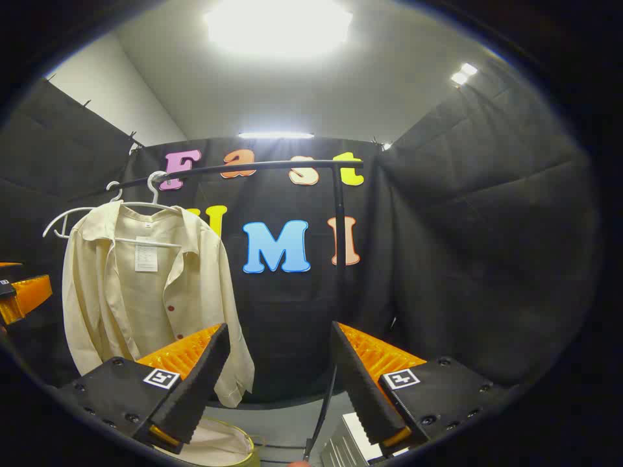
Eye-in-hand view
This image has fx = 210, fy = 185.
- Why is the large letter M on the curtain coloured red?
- The letter M is in fact light blue, not red.
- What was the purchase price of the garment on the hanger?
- The photo cannot tell that.
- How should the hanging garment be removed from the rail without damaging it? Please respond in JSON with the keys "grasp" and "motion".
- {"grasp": "Hold the hanger near the base of its hook rather than pulling the fabric", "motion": "Lift the hook clear of the rail, then move it away slowly"}
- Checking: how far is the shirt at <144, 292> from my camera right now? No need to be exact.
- 0.33 m
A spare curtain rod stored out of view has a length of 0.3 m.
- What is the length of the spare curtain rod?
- 0.3 m
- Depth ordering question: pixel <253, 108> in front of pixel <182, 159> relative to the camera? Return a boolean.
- False
